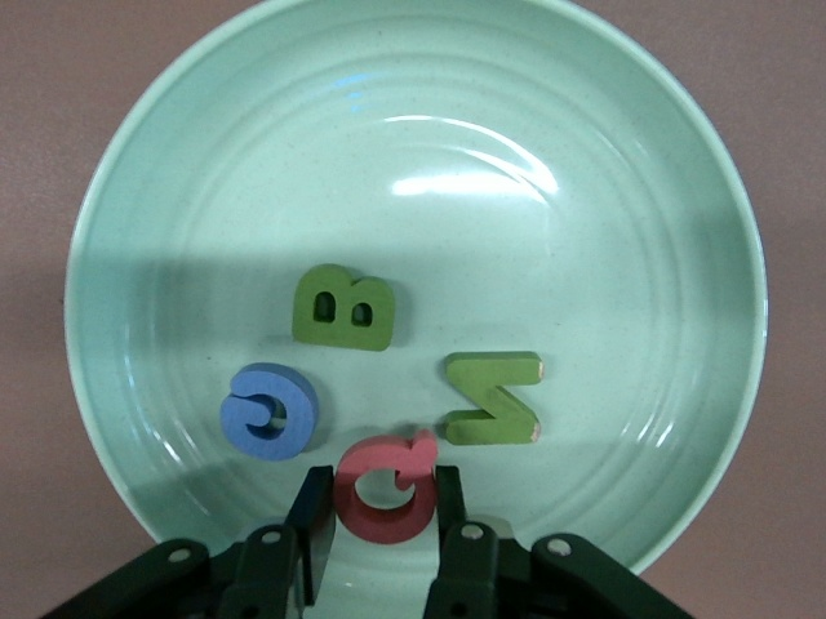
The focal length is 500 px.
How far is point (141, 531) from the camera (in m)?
0.18
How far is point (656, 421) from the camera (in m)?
0.16
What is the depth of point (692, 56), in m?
0.15
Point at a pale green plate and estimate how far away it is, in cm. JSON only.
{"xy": [195, 155], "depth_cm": 14.5}
